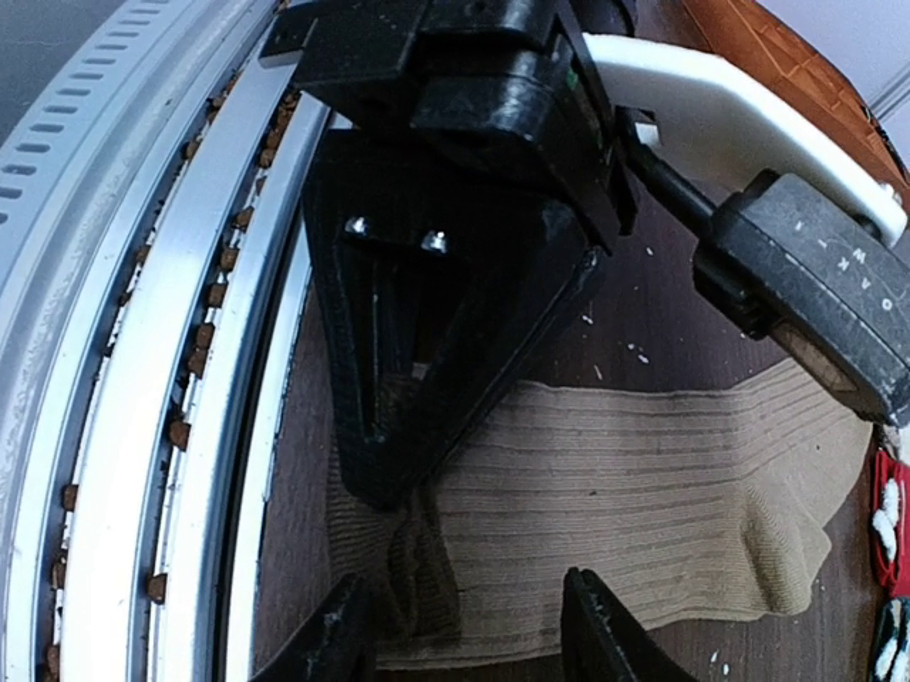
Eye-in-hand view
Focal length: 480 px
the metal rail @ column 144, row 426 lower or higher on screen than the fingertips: Higher.
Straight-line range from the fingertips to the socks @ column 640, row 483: 81 mm.
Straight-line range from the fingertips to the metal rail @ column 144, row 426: 95 mm.
